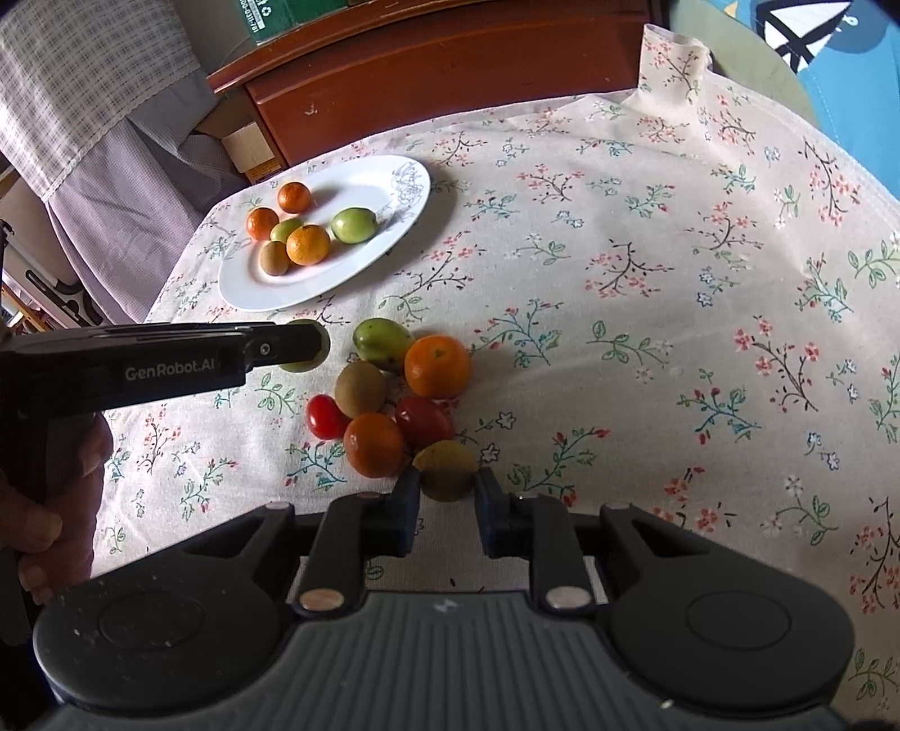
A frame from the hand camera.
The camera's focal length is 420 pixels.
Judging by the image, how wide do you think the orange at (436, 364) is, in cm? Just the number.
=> 3.3
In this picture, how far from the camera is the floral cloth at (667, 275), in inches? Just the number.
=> 8.6
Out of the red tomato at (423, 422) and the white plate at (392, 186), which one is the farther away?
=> white plate
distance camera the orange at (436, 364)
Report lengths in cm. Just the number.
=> 20.1
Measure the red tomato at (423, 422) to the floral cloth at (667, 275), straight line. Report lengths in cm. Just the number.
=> 16.6
